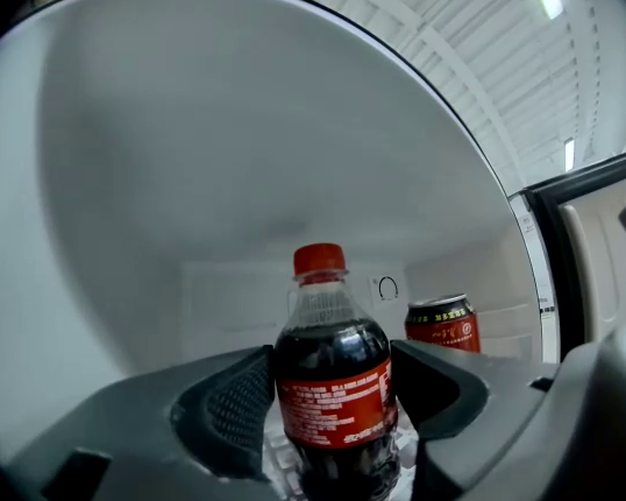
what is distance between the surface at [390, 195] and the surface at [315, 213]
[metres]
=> The surface at [315, 213] lies at a distance from the surface at [390, 195] of about 0.049 metres.
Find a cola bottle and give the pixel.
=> [335, 410]
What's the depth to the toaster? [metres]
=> I don't see a toaster.
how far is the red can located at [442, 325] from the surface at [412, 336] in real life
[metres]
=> As the crow flies, the surface at [412, 336] to the red can located at [442, 325] is 0.025 metres.
